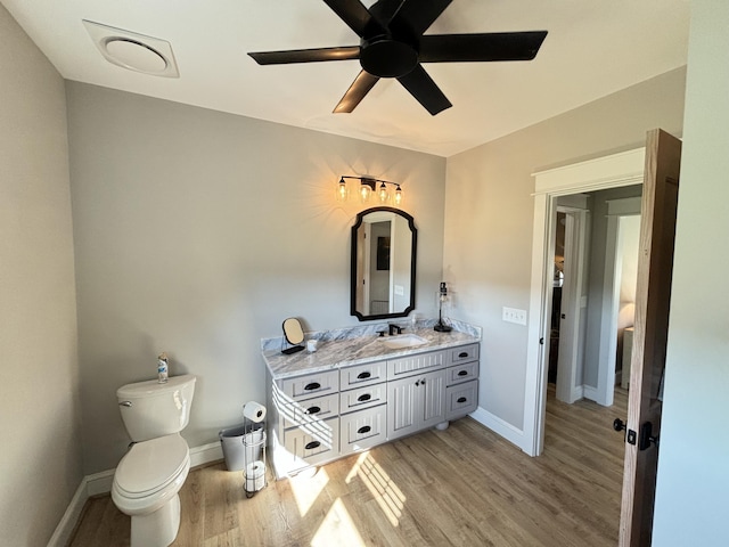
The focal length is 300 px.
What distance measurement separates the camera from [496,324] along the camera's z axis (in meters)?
2.69

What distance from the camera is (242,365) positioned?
7.65 ft

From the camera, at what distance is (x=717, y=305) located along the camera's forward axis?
2.58 feet

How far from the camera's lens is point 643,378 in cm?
104

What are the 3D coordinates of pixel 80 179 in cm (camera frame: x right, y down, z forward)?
(-174, -58, 184)

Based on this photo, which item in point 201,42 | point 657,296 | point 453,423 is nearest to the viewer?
point 657,296

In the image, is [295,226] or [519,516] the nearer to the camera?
[519,516]

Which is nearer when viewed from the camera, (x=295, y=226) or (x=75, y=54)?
(x=75, y=54)

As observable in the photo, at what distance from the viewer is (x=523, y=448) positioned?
2.45 metres

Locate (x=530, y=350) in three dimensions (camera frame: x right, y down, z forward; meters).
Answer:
(1.33, 0.62, 2.40)

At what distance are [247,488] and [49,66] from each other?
272 centimetres

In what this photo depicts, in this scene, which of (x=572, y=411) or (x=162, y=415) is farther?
(x=572, y=411)

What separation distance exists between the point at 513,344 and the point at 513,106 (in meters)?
1.83

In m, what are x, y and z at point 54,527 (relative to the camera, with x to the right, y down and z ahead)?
(-1.61, 1.32, 1.56)

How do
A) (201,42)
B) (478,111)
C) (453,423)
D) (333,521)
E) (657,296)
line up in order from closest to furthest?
1. (657,296)
2. (201,42)
3. (333,521)
4. (478,111)
5. (453,423)

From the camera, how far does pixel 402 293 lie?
302 cm

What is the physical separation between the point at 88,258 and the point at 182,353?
841 mm

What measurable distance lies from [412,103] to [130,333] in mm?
2439

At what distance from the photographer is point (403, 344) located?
269cm

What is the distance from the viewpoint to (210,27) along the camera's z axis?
1382mm

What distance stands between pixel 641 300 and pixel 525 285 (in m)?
1.42

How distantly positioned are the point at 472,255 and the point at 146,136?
2752mm

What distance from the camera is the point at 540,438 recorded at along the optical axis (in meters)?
2.39
